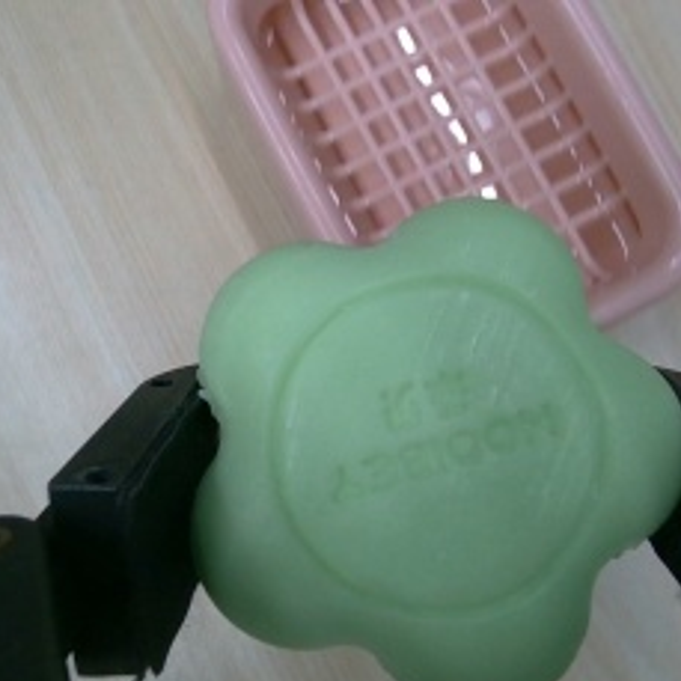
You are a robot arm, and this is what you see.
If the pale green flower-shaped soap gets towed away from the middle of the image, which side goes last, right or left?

left

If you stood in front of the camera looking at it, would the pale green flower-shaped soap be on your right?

no

